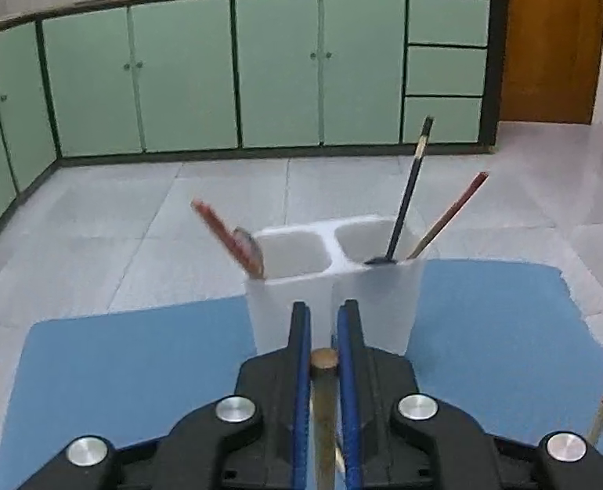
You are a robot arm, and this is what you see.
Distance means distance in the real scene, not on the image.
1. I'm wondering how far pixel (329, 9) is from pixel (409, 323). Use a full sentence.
Pixel (409, 323) and pixel (329, 9) sit about 1.7 metres from each other.
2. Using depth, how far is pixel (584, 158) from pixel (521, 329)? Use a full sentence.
Measured point to point, pixel (584, 158) and pixel (521, 329) are 2.1 metres apart.
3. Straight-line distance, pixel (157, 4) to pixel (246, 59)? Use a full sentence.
A straight line from pixel (157, 4) to pixel (246, 59) would be 0.5 metres long.
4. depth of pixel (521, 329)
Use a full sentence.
The camera sees pixel (521, 329) at a depth of 0.5 metres.
